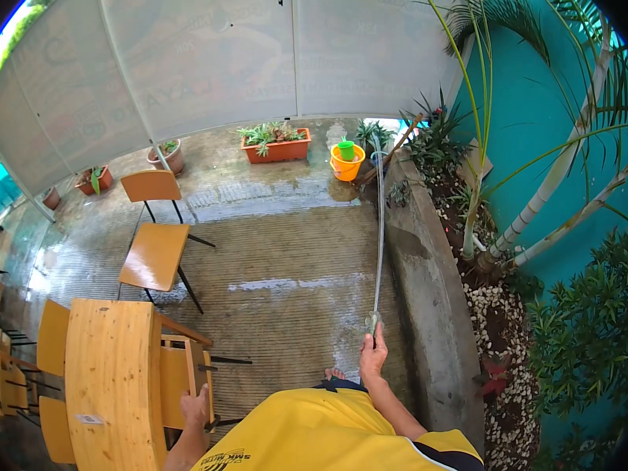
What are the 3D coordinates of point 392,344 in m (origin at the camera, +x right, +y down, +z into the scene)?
(0.507, 0.695, 1.374)

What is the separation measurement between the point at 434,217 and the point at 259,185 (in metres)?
1.496

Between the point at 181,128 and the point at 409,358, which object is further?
the point at 181,128

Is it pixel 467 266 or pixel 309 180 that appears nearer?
pixel 467 266

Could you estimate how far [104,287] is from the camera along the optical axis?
1.496 m

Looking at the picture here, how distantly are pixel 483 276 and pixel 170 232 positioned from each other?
1.802m

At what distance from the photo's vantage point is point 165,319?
83.7 cm

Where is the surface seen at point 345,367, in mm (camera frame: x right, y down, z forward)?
(193, 782, 1276)

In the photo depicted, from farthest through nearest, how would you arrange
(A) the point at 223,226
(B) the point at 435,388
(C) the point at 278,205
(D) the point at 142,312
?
1. (C) the point at 278,205
2. (A) the point at 223,226
3. (B) the point at 435,388
4. (D) the point at 142,312

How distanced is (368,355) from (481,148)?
0.809 metres

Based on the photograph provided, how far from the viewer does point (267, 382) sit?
4.026 feet

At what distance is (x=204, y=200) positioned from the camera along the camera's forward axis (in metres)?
2.070

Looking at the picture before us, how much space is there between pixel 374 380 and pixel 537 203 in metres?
0.892

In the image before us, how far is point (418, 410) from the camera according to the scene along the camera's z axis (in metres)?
1.061

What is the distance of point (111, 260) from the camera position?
5.452 ft

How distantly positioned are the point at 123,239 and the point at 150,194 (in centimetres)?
117.2

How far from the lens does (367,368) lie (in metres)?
0.563

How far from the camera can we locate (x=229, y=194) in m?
2.084

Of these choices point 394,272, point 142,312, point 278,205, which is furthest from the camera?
point 278,205

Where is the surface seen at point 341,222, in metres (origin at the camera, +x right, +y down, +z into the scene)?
(0.215, -0.101, 1.912)

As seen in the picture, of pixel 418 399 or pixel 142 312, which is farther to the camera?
pixel 418 399

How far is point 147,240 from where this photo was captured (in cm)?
125.9

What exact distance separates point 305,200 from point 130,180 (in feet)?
4.528
